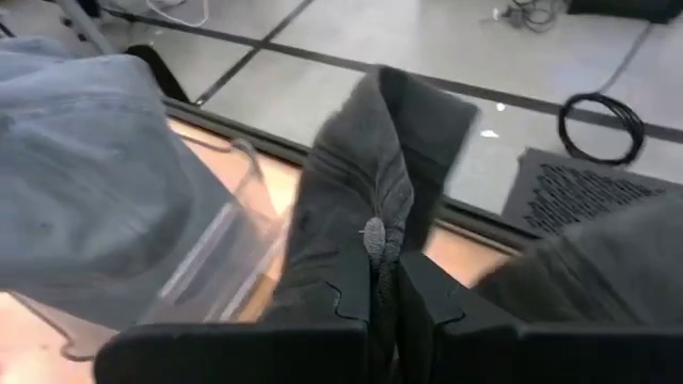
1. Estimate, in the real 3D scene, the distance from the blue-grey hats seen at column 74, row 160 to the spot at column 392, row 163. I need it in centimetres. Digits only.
20.2
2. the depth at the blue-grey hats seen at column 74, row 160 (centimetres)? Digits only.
20.6
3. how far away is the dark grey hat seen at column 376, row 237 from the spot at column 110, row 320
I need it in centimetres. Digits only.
22.5
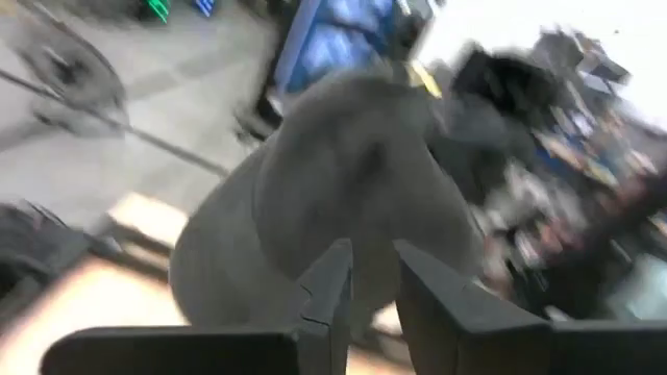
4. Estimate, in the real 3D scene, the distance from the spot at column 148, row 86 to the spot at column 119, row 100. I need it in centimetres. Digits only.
79.7
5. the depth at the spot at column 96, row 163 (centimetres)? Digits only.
206.4
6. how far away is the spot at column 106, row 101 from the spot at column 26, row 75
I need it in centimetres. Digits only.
77.1
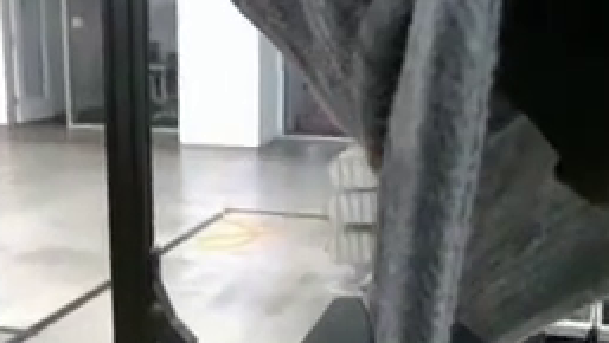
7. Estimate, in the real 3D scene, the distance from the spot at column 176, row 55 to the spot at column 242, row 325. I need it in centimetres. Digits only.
293.7
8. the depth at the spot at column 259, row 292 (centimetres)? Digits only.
385.7
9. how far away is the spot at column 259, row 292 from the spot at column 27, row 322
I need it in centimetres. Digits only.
111.9
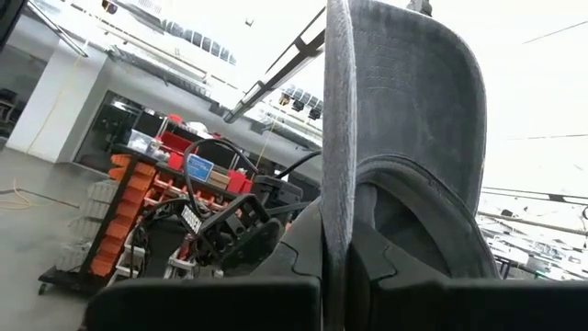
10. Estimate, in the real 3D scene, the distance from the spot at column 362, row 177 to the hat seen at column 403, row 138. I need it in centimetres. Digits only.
3.2
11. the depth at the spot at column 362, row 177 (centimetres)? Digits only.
14.3
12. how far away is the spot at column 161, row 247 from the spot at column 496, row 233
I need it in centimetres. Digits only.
595.9
